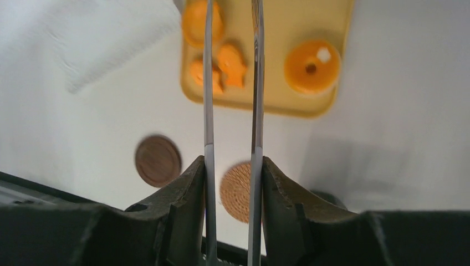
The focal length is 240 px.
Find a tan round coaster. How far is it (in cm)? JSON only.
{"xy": [235, 179], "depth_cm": 36.2}
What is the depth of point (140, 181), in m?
0.419
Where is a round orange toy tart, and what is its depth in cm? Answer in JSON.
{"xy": [312, 64], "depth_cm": 28.1}
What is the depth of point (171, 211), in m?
0.068
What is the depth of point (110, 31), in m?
0.375
